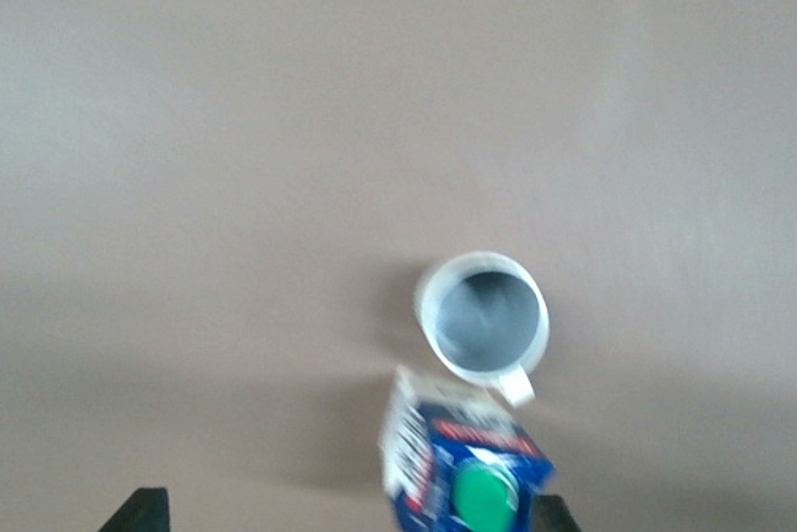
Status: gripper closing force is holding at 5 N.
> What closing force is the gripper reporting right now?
The gripper is reporting a closing force of 5 N.
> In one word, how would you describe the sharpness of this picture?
Blurry
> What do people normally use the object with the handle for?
Drinking beverages
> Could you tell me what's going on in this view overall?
A white mug with a grey inside sits on a plain beige-grey surface, seen from above. Next to it, at the bottom of the view, is a blue and white carton with a green cap. Two dark gripper tips poke in along the bottom edge.
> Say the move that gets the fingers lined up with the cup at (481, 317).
right 86 millimetres / up 14 millimetres
